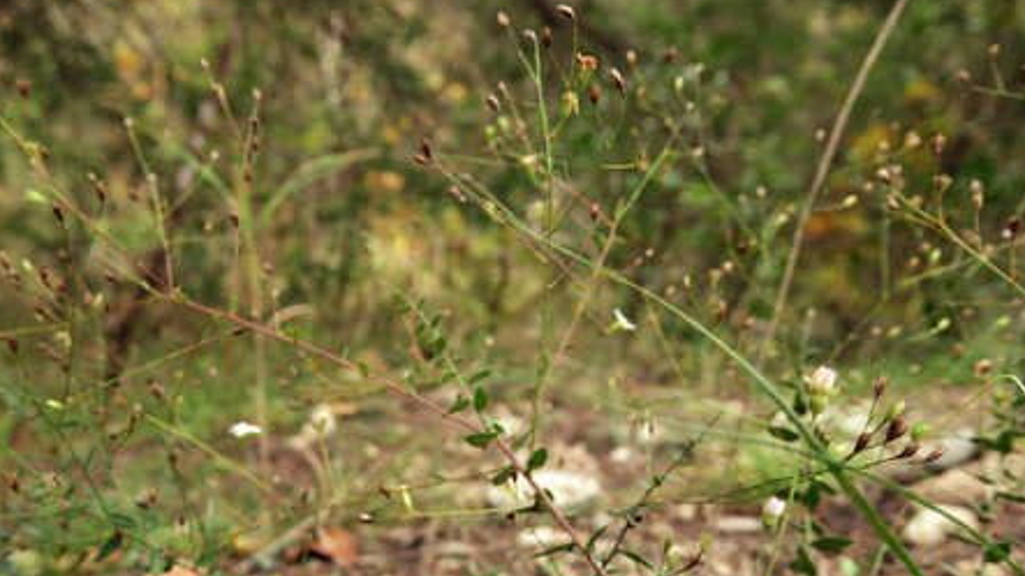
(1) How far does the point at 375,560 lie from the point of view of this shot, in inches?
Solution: 21.2 inches
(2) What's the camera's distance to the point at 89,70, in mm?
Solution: 758 millimetres
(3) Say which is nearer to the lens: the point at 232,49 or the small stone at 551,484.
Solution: the small stone at 551,484
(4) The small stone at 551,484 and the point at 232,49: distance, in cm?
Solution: 48.7 centimetres
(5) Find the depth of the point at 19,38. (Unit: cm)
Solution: 74.3 centimetres
